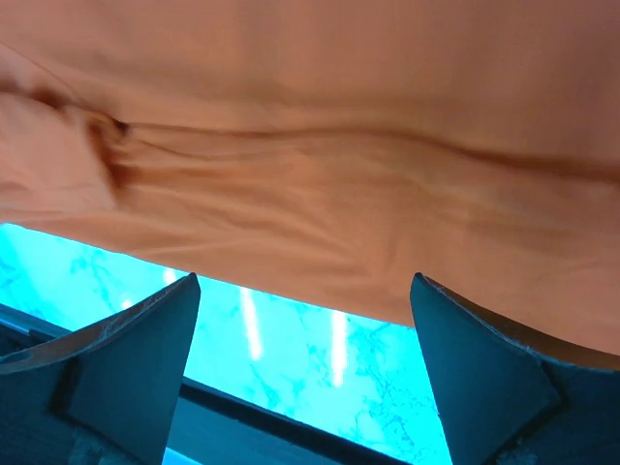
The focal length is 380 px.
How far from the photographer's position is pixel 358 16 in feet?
0.504

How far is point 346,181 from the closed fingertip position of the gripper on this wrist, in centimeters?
6.7

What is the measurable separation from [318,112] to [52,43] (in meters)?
0.174

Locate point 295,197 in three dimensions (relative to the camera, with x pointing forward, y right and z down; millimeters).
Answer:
(208, -7, -20)

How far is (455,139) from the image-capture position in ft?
0.527

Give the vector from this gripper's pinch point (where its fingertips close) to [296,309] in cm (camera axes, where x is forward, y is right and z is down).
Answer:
(10.4, -0.6, 3.0)

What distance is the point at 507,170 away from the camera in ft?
0.518

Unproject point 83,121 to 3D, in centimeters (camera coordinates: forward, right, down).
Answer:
(22.0, -13.2, -6.6)

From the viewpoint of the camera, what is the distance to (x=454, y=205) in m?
0.175

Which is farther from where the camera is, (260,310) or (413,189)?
(260,310)

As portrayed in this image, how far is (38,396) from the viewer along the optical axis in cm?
6.2

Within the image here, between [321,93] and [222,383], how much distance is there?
271 mm

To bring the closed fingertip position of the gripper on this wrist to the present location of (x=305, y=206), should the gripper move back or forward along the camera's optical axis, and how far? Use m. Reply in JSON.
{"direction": "forward", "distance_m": 0.060}

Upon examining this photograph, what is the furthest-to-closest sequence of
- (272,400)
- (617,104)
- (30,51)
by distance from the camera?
1. (272,400)
2. (30,51)
3. (617,104)

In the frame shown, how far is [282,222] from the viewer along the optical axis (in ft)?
0.724

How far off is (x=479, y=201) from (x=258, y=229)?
12.3 centimetres

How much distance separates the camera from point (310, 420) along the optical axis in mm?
310

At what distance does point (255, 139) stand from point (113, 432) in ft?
0.495

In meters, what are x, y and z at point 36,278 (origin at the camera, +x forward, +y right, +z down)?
(0.396, -0.288, 0.048)

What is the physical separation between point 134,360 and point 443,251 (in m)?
0.146

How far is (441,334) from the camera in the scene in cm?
11.9

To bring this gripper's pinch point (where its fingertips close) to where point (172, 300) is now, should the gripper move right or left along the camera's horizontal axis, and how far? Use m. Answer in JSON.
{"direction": "left", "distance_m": 0.042}

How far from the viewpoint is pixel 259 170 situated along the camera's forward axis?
0.208 m

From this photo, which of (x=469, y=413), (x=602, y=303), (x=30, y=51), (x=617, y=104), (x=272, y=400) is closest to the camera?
(x=469, y=413)

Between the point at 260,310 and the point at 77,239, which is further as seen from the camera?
the point at 77,239

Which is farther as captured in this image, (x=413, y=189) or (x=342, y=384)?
(x=342, y=384)

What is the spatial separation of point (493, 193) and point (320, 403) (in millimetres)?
210
